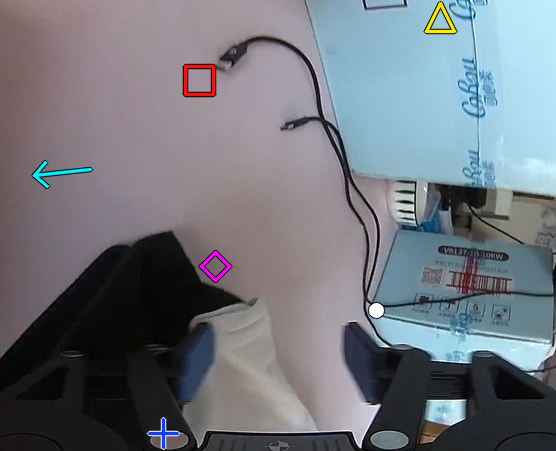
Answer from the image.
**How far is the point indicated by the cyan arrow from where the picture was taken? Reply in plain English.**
Estimated at 4.5 inches.

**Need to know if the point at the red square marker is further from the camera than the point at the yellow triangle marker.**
Nope

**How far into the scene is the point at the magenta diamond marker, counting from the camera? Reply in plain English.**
Somewhere near 8.4 inches.

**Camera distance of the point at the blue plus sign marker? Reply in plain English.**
Its depth is about 2.4 inches.

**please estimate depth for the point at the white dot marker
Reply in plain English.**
Looks like 20.8 inches.

